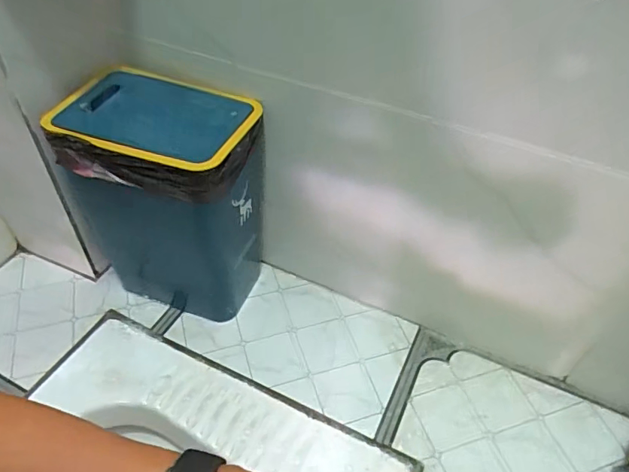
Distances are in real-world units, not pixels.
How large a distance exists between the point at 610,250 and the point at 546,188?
4.25 inches

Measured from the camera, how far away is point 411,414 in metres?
0.700

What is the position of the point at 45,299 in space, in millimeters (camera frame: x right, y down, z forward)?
(-466, 110, 811)

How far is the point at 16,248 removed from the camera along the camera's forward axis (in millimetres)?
851

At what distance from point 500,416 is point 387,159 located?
424 millimetres

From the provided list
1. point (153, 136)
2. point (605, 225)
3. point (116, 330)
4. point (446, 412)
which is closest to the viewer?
point (605, 225)

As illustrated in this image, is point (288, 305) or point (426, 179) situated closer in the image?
point (426, 179)

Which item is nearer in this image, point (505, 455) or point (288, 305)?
point (505, 455)

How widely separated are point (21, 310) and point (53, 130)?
37.5cm

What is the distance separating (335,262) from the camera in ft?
2.673

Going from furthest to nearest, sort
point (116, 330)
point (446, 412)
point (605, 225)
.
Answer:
point (116, 330) > point (446, 412) > point (605, 225)

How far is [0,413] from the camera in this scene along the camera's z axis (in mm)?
251

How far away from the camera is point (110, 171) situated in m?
0.568

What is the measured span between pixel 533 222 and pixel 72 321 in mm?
723

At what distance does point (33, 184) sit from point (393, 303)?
60.5cm

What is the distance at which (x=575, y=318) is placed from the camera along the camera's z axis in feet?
2.138

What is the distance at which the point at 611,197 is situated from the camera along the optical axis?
1.738ft

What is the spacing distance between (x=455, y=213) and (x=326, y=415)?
1.146 feet

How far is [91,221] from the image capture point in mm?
684

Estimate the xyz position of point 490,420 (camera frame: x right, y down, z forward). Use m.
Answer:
(0.264, 0.277, 0.698)

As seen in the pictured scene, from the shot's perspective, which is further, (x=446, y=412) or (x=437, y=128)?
(x=446, y=412)

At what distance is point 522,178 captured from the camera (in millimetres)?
577

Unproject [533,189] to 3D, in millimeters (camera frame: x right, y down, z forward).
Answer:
(270, -57, 577)
